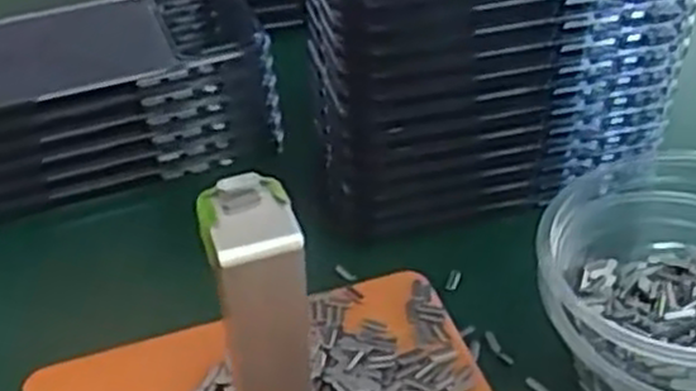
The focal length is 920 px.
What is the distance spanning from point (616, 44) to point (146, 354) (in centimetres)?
23.6

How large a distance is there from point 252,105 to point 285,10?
114 mm

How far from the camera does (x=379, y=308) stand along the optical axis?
1.288ft

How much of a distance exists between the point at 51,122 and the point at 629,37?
0.877 feet

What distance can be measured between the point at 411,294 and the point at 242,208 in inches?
5.45

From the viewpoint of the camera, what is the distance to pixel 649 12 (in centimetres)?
38.6

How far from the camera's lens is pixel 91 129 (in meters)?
0.446

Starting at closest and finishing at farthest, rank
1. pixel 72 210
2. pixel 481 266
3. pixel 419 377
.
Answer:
1. pixel 419 377
2. pixel 481 266
3. pixel 72 210

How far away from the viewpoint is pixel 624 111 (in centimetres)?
42.1

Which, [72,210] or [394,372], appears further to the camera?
[72,210]

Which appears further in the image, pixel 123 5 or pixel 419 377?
pixel 123 5

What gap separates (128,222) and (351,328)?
0.492ft

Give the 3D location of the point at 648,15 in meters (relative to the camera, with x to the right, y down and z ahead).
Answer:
(0.127, -0.076, 0.387)

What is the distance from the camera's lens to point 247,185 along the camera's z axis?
11.07 inches

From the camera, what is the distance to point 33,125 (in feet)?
1.437

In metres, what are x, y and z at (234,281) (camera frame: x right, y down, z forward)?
(-0.033, 0.025, 0.274)

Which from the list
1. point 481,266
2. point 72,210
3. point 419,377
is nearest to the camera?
point 419,377

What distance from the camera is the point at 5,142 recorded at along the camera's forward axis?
0.436m

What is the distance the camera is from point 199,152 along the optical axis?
0.467m

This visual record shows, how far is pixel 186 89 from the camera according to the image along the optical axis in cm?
44.3

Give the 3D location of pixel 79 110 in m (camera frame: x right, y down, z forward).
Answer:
(-0.128, -0.040, 0.440)

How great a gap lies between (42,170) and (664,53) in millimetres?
295

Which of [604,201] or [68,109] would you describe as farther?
[68,109]
